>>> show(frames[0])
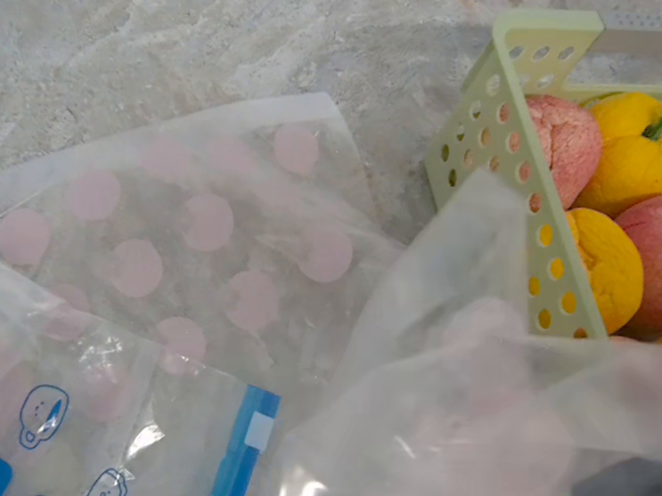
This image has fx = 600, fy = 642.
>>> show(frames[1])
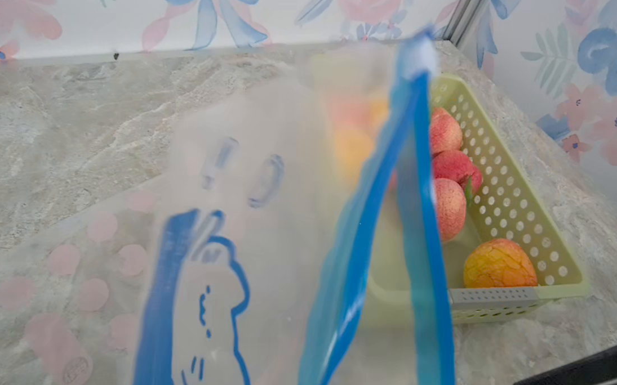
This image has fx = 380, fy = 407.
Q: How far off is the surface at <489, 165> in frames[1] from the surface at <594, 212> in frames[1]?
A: ~219 mm
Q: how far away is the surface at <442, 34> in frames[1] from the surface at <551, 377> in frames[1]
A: ~760 mm
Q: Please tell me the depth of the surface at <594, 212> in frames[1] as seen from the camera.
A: ~529 mm
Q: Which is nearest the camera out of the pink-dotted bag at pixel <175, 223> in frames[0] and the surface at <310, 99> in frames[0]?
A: the pink-dotted bag at pixel <175, 223> in frames[0]
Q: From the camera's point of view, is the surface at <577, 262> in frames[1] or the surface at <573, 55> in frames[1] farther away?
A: the surface at <573, 55> in frames[1]
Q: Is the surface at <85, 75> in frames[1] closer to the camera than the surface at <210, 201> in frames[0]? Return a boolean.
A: false
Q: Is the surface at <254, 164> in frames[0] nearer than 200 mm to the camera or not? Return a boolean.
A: false
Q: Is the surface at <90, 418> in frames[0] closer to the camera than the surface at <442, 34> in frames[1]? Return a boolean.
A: true
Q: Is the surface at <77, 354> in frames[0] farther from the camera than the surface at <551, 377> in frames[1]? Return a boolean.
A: true
